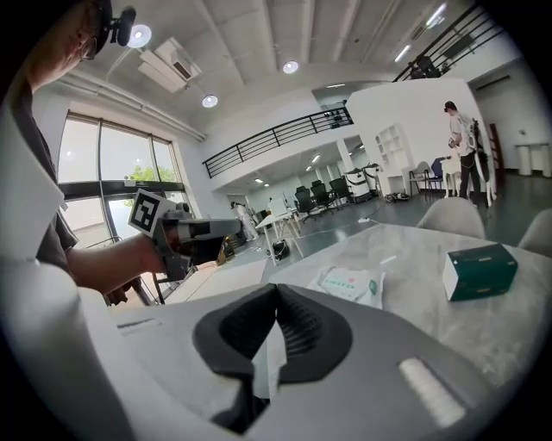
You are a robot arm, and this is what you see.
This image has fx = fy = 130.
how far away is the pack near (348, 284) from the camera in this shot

0.30 m

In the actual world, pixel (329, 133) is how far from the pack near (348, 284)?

5.93 m

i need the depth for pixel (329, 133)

4.52 m

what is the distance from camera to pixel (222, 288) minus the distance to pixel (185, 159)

-1.89 m

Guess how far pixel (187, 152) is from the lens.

4.14 m

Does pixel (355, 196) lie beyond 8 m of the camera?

nope

